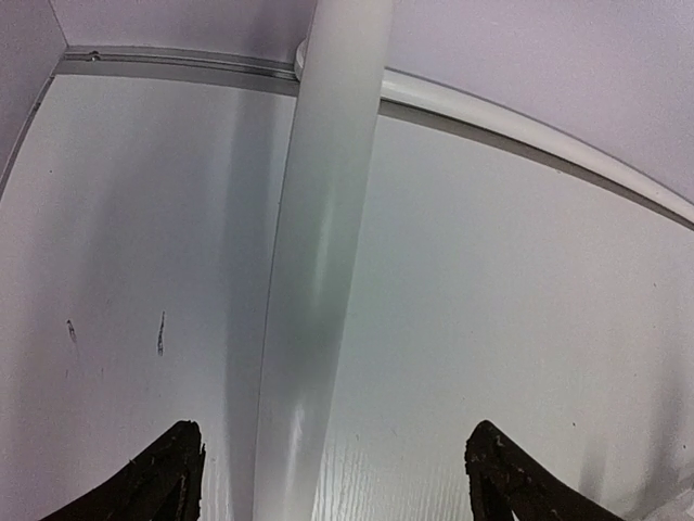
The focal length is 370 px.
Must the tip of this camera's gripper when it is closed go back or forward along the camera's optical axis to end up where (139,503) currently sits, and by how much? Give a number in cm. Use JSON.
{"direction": "back", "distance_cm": 3.8}

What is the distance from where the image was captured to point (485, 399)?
238mm

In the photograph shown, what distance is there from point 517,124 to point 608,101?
0.325 ft

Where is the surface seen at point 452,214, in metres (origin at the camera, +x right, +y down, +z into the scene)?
(0.087, -0.030, 0.271)

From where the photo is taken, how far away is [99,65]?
0.787 ft

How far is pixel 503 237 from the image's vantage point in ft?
0.910

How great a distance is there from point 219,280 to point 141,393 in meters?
0.087

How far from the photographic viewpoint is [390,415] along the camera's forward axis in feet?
0.728

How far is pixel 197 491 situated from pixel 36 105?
1.038 ft

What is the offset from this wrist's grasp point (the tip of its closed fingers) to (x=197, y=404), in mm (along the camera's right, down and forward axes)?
(-84, 38, 104)

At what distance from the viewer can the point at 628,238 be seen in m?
0.324

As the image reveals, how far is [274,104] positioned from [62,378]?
244 mm

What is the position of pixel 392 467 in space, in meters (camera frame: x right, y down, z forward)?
(0.035, 0.139, 0.212)

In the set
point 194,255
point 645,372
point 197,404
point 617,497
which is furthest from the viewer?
point 645,372

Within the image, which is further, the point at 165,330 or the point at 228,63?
the point at 228,63

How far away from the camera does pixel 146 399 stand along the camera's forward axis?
0.626ft

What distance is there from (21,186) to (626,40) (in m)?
0.479

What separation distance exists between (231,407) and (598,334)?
314mm

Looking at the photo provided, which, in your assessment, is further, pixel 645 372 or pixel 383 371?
pixel 645 372

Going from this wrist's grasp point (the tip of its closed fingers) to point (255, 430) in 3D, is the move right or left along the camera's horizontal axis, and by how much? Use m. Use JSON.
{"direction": "left", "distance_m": 0.050}

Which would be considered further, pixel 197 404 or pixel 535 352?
pixel 535 352

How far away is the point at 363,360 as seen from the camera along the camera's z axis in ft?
0.747

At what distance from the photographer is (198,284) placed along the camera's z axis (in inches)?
8.52

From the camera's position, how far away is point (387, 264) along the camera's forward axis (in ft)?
0.814

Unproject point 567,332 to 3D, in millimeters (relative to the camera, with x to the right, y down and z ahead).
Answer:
(196, 67, 270)

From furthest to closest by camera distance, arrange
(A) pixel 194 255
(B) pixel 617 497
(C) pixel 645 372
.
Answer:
1. (C) pixel 645 372
2. (B) pixel 617 497
3. (A) pixel 194 255

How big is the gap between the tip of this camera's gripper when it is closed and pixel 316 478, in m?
0.136
